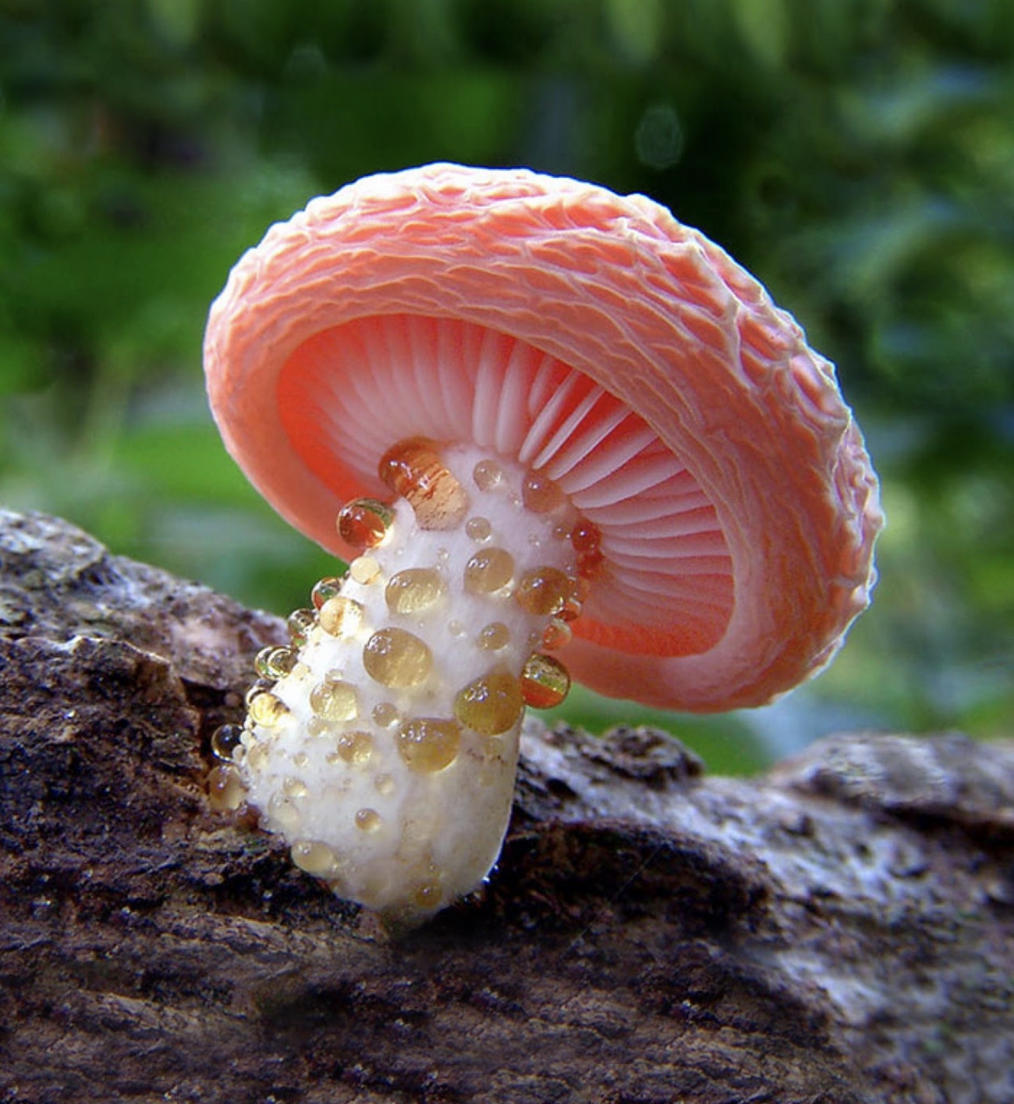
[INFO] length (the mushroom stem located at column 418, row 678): 1 inch
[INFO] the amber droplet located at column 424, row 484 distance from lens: 4 inches
